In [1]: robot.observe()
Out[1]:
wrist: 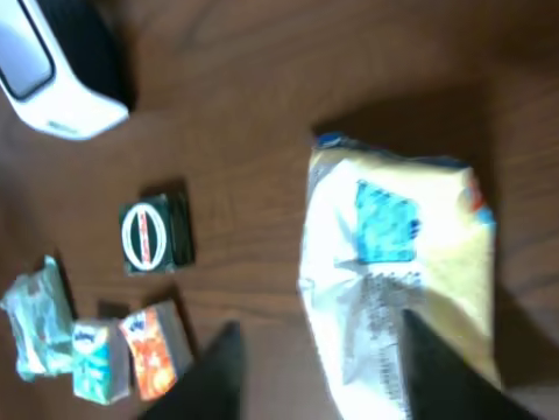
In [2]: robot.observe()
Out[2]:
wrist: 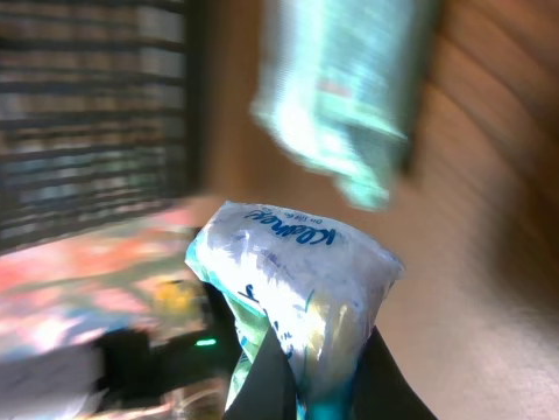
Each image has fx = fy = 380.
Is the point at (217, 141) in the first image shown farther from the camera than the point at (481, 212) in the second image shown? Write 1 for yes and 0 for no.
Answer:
1
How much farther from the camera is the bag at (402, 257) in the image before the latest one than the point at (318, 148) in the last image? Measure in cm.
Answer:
2.7 cm.
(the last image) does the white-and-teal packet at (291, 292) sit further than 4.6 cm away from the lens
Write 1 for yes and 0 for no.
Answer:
1
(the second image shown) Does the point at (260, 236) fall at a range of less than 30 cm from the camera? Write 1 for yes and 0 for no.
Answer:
1
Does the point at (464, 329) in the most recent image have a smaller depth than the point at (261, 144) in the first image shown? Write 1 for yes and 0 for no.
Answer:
1
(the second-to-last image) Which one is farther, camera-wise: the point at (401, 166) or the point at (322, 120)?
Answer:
The point at (322, 120).
